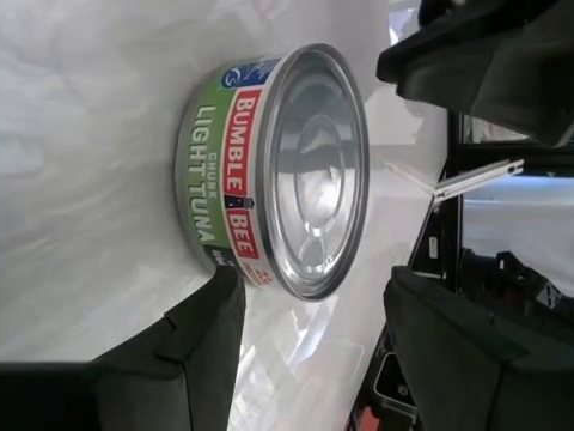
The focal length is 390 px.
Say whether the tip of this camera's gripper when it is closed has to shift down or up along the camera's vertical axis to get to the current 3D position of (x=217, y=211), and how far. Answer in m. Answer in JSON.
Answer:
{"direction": "up", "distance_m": 0.021}

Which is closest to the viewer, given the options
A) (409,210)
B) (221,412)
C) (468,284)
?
(221,412)

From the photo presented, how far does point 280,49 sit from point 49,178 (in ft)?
0.350

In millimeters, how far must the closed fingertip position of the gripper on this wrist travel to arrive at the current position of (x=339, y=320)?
136

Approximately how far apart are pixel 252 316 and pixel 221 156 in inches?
3.06

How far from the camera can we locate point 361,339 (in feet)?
0.904

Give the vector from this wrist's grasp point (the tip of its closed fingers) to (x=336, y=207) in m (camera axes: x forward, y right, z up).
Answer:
(0.025, 0.010, 0.023)

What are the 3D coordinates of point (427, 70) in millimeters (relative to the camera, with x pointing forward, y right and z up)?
(147, 53, 55)

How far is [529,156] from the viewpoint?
0.567 meters

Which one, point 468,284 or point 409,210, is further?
point 468,284

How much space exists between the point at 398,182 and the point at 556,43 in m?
0.209

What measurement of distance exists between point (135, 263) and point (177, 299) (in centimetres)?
2.1

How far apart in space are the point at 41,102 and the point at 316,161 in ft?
0.241

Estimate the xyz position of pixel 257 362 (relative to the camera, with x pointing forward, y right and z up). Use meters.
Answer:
(0.159, -0.012, -0.061)

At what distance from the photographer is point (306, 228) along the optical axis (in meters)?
0.118

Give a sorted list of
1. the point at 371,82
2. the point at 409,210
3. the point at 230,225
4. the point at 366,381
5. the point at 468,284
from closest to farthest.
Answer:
1. the point at 230,225
2. the point at 371,82
3. the point at 366,381
4. the point at 409,210
5. the point at 468,284

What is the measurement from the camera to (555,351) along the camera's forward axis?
6.1 centimetres

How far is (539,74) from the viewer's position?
0.147 m

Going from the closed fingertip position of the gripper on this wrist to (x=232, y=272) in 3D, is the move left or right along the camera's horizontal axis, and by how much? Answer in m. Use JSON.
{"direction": "left", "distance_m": 0.021}

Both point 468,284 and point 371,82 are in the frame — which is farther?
point 468,284

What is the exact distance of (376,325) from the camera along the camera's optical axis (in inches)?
12.09

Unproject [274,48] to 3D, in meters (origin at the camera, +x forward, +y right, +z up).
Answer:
(0.153, -0.005, 0.066)

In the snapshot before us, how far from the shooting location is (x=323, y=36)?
189 mm

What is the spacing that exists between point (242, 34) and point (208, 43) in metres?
0.019

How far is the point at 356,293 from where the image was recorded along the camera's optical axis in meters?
0.262

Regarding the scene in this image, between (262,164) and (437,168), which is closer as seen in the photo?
(262,164)

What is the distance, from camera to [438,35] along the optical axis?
0.502 ft
